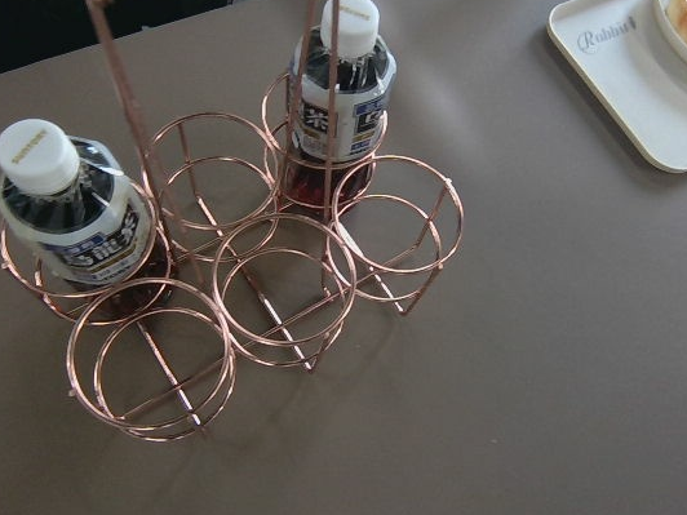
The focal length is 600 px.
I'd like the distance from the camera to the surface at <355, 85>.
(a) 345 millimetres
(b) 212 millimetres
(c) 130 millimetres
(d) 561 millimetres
a
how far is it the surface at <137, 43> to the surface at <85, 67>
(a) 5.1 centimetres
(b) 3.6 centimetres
a
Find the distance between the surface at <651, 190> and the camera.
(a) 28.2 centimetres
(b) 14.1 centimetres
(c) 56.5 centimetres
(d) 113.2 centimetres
c
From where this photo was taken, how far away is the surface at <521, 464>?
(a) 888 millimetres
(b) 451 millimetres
b
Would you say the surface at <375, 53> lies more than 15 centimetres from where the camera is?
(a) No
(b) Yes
b
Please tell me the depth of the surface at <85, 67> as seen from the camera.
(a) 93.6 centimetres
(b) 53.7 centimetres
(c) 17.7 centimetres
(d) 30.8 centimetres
b
